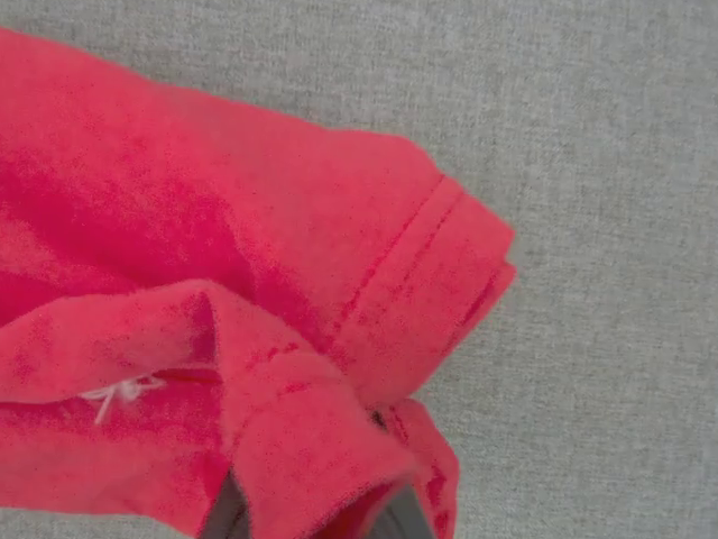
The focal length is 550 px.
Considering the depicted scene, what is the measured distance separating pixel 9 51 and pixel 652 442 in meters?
0.21

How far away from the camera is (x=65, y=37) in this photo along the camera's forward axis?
150mm

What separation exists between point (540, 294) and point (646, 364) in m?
0.04

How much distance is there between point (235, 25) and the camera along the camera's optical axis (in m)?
0.16

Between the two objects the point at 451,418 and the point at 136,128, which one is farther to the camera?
the point at 451,418

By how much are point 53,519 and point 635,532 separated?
0.601 feet

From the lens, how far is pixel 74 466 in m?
0.14

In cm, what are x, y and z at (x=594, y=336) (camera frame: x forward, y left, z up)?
(17.2, -7.1, -2.1)

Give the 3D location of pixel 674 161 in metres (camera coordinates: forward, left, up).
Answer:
(0.177, -0.096, 0.033)

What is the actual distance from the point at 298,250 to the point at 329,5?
0.08m

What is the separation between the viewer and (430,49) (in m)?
0.16

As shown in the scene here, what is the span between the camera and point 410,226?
13.5 centimetres

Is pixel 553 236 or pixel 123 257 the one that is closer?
pixel 123 257

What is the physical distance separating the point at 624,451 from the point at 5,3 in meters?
0.22

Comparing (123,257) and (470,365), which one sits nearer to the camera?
(123,257)

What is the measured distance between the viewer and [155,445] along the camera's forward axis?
13.5 cm

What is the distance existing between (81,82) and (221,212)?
0.05 m

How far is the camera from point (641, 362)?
175mm

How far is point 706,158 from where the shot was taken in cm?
17.9

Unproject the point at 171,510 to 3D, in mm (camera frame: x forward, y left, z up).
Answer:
(143, 51, -66)

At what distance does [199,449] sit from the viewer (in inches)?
5.39
